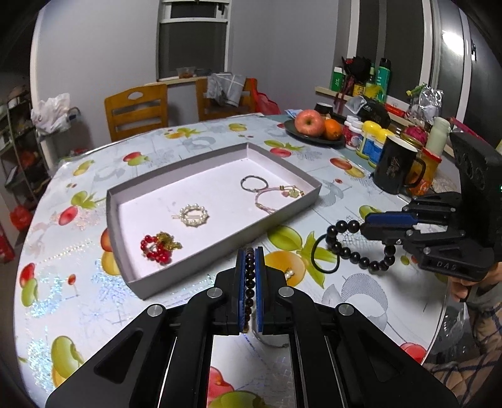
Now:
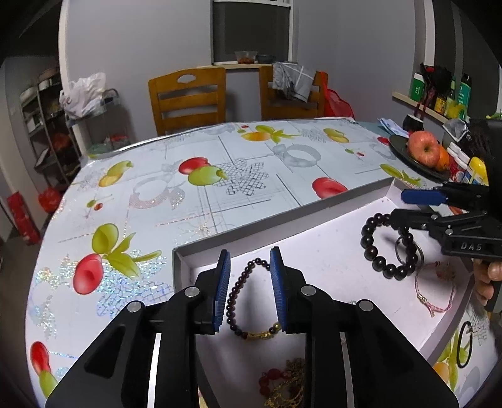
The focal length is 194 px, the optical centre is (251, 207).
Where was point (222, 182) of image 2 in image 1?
[146, 162]
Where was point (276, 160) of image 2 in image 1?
[182, 147]
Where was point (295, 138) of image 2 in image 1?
[202, 133]
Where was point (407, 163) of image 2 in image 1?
[295, 138]
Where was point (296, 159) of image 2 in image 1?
[195, 145]
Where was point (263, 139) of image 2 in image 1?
[178, 137]
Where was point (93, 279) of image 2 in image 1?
[71, 216]
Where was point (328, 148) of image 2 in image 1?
[224, 136]
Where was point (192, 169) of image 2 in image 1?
[131, 158]
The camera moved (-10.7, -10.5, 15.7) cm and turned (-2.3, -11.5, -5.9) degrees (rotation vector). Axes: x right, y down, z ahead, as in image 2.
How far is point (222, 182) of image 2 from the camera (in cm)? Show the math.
Match in image 1: (146, 162)
Lens distortion: too large to triangulate
Depth ≈ 27.0 cm
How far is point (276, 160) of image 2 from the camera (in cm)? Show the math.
Match in image 1: (182, 147)
Lens distortion: too large to triangulate
Depth ≈ 31.6 cm
